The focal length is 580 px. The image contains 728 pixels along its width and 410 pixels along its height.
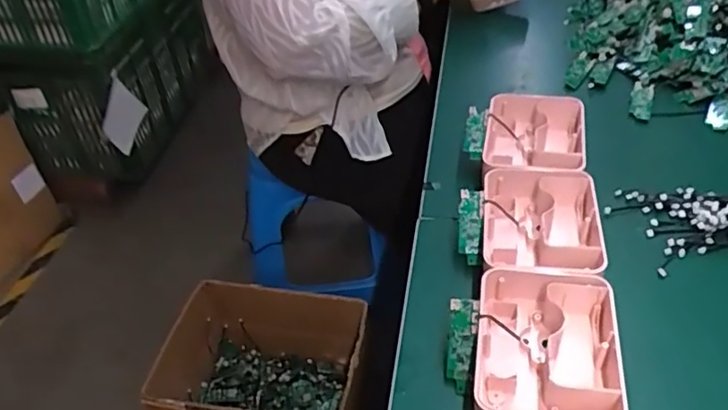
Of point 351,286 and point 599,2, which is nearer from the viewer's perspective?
point 599,2

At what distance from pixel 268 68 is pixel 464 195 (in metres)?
0.40

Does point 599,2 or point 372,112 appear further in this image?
point 372,112

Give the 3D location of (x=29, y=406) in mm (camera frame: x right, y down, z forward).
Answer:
(-695, 419, 1212)

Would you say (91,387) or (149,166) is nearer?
(91,387)

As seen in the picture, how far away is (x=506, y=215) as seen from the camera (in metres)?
0.55

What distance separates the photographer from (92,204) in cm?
169.2

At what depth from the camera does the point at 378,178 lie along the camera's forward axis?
38.71 inches

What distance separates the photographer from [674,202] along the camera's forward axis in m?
0.56

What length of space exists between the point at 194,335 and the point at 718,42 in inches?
37.43

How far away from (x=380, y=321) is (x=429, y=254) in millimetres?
771

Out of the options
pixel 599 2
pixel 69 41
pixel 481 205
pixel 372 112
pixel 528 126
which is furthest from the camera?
pixel 69 41

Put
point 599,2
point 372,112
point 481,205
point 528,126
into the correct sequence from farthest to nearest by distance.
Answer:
point 372,112
point 599,2
point 528,126
point 481,205

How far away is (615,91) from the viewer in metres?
0.72

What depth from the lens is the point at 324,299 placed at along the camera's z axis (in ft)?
3.41

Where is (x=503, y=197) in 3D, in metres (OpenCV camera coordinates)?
(0.135, -0.007, 0.562)

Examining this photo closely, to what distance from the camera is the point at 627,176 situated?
0.67 m

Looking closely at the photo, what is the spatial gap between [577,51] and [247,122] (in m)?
0.54

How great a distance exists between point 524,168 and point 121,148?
1.25 meters

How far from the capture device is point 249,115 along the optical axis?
0.98 meters

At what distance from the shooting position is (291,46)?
76.7cm

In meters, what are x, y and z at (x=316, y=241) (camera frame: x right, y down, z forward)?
(-0.123, 0.093, 1.498)

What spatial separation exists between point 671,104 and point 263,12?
512mm
